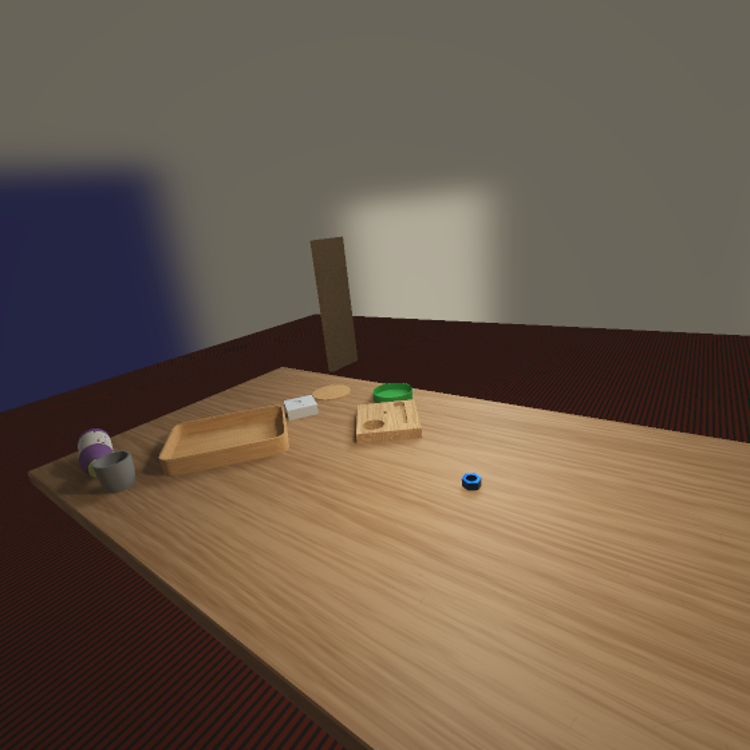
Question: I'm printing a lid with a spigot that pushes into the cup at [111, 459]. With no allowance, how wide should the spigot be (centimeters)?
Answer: 5.1 cm

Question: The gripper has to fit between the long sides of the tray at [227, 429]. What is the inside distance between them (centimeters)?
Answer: 15.8 cm

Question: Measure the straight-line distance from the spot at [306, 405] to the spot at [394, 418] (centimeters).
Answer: 22.1 cm

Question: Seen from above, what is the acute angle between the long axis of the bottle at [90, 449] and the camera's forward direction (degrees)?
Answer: 34°

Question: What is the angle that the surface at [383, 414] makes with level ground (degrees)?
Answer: 1°

